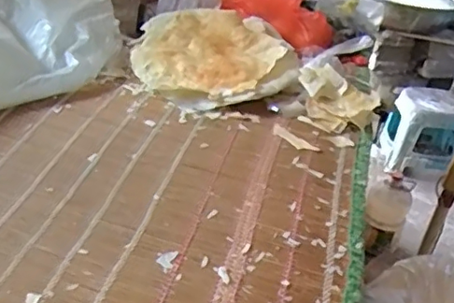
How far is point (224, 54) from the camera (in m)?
1.362
